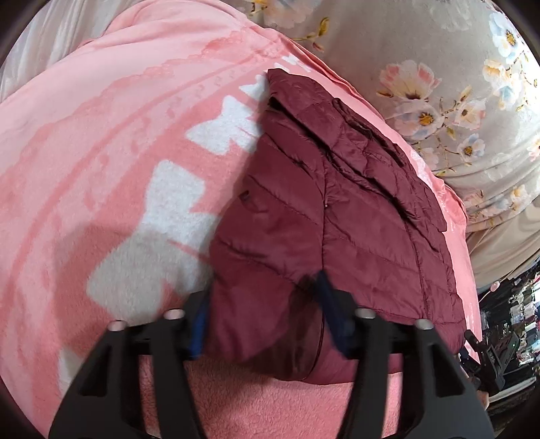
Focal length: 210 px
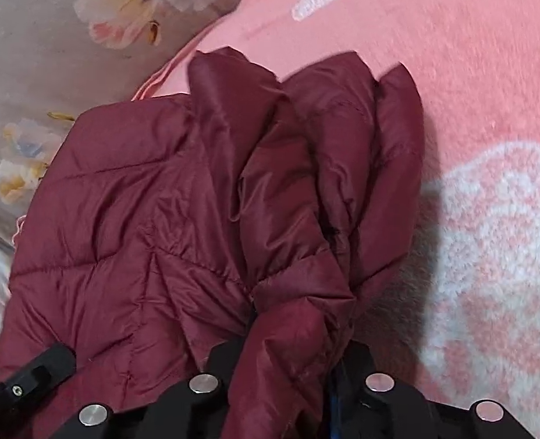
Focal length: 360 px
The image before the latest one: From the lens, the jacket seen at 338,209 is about 0.190 meters away.
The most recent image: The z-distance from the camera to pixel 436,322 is 0.125 meters.
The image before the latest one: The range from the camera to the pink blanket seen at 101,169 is 0.111 meters.
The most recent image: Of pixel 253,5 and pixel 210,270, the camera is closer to pixel 210,270.
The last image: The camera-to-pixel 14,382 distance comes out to 0.135 meters.
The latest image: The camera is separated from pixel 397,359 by 0.129 meters.
